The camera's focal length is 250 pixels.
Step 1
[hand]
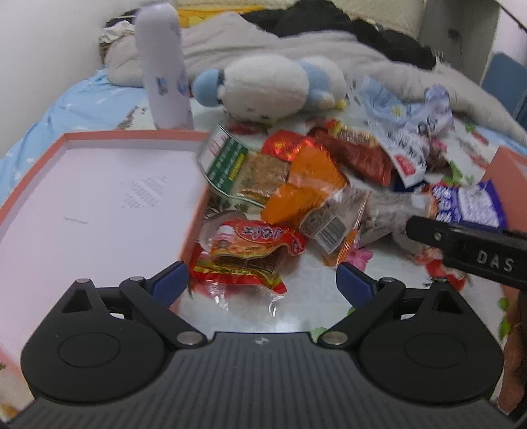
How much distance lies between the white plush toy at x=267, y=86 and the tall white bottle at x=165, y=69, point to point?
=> 13.8 cm
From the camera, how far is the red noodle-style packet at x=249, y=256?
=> 20.6 cm
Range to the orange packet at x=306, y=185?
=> 24.0 cm
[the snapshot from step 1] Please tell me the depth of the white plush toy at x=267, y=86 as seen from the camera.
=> 31.0 cm
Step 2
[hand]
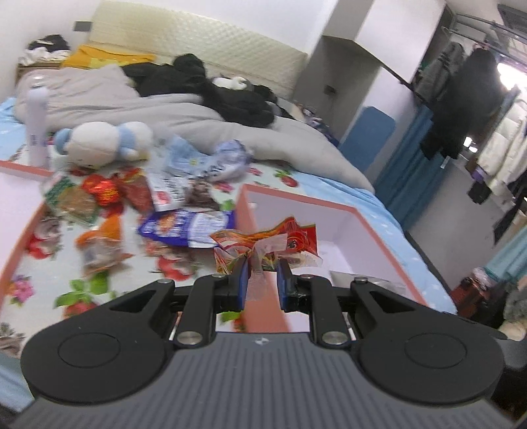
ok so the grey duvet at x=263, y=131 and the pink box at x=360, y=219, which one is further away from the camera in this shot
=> the grey duvet
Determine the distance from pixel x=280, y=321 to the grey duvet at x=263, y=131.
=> 74.1 cm
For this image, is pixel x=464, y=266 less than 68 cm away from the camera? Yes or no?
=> no
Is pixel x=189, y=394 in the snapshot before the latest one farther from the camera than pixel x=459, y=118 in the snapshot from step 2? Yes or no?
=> no
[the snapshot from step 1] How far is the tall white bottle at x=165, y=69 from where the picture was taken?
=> 25.2 cm
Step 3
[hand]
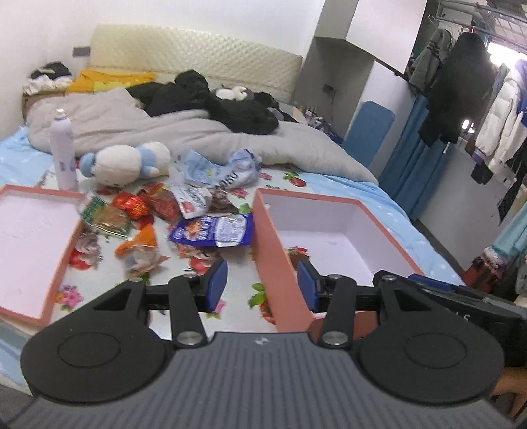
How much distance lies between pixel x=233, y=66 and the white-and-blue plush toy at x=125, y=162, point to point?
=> 162.4 cm
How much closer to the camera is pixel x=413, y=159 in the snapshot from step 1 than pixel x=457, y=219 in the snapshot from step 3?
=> 152.5 cm
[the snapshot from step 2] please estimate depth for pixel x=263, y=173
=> 81.6 cm
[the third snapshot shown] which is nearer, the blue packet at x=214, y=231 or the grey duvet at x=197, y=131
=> the blue packet
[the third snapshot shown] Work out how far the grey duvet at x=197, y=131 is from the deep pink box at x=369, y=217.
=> 62.3 cm
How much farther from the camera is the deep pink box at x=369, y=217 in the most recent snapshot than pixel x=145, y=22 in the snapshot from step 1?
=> 41.2 cm
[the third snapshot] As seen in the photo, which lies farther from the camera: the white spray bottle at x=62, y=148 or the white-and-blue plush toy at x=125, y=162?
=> the white-and-blue plush toy
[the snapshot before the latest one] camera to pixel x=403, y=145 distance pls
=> 217.7 cm
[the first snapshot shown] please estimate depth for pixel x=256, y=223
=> 24.1 cm
